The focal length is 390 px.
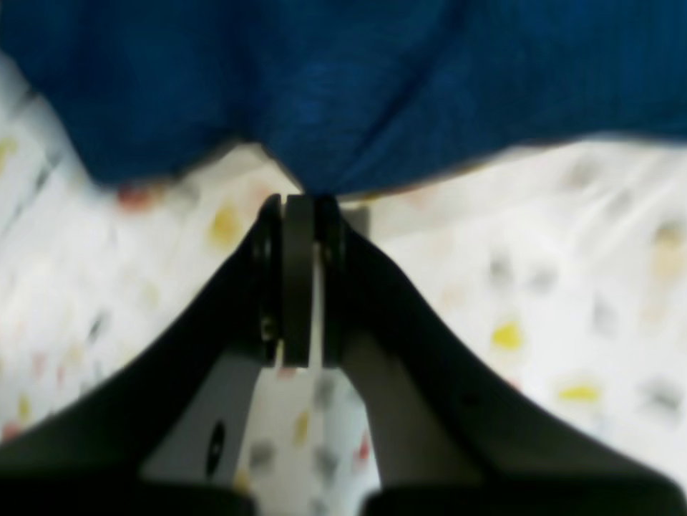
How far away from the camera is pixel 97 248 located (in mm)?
142

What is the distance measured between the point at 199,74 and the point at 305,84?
3.6 centimetres

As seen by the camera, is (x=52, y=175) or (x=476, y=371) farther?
(x=52, y=175)

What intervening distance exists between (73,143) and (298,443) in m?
0.14

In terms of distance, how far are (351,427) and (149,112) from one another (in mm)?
126

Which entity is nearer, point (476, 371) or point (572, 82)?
point (476, 371)

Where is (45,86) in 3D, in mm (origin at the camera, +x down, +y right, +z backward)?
(-62, -108, -132)

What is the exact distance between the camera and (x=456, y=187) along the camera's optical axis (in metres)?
0.12

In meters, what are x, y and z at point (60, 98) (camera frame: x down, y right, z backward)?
(-0.057, -0.101, -0.131)

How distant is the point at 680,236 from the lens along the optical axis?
0.356 ft

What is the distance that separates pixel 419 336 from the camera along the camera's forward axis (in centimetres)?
6.9

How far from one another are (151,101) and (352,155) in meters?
0.07

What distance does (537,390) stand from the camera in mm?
122

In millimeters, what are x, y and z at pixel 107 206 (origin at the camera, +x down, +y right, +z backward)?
(-19, -88, -138)

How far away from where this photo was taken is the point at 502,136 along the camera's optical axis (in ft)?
0.36

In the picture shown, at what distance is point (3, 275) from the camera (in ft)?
0.50

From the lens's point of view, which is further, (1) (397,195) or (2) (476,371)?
(1) (397,195)

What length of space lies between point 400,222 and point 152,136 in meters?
0.09

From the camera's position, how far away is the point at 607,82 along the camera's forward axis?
10.3cm

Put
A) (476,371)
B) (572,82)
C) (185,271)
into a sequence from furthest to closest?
1. (185,271)
2. (572,82)
3. (476,371)

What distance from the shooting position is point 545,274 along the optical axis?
11.6 cm

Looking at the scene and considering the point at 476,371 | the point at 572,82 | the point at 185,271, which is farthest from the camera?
the point at 185,271
